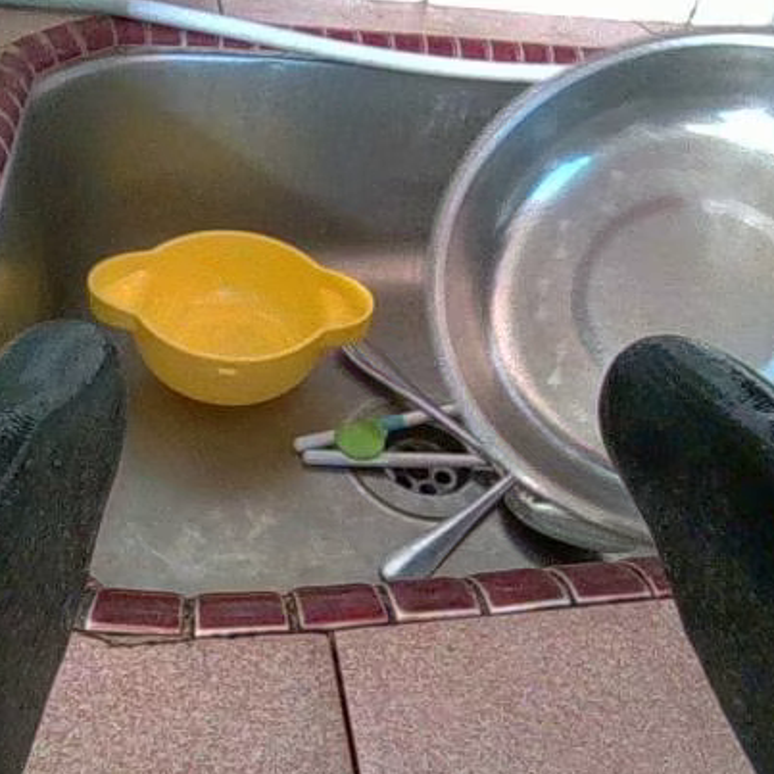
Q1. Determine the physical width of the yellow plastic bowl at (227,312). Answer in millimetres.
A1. 118

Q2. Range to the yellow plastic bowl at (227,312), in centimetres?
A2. 40.9

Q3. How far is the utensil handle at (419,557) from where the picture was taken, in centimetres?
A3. 35.6

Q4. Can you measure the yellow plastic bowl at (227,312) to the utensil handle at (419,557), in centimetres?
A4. 15.7

